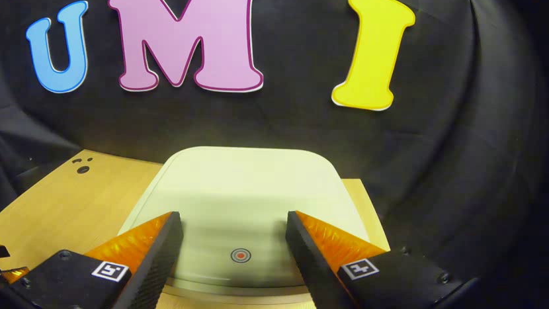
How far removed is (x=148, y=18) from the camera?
294 millimetres

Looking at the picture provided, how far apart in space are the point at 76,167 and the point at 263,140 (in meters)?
0.714

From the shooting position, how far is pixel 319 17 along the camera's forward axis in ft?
1.036

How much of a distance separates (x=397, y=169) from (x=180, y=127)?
65.9 centimetres

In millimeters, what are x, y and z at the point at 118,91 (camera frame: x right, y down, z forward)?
(-399, -179, 417)

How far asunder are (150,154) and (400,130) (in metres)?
0.741

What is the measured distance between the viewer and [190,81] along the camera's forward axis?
16.15 inches

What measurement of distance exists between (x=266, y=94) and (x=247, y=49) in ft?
0.384

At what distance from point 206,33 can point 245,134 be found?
0.286 m

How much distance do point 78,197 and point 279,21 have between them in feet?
2.483

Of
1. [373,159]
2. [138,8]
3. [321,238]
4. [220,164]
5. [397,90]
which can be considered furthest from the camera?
[373,159]

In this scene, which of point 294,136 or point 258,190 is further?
point 294,136

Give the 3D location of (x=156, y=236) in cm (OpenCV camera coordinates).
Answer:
(-6.7, 5.9, 10.5)

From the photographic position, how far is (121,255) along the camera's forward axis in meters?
0.076

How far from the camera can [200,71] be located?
0.392 metres

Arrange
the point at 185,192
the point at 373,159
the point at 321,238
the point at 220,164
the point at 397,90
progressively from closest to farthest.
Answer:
the point at 321,238 < the point at 185,192 < the point at 220,164 < the point at 397,90 < the point at 373,159

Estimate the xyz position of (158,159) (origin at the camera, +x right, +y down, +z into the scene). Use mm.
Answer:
(-369, 27, 611)

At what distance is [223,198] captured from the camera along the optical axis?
197mm

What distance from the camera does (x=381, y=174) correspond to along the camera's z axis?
0.617 meters

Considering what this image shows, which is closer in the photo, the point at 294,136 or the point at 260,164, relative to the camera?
the point at 260,164

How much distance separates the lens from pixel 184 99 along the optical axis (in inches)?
17.41

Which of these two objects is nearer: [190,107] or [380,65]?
[380,65]

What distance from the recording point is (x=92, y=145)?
0.576 metres
